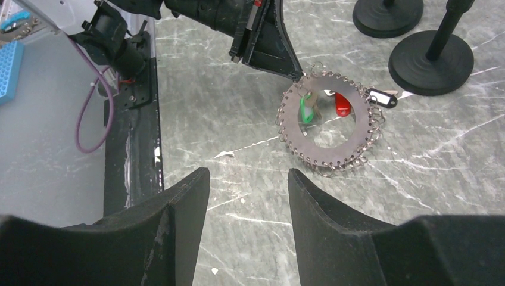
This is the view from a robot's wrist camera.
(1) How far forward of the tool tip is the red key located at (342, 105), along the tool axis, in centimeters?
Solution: About 22.2 cm.
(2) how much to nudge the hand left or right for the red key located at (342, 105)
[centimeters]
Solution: Right: 13.9 cm.
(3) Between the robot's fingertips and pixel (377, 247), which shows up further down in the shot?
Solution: Pixel (377, 247).
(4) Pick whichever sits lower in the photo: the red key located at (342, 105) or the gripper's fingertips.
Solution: The gripper's fingertips.
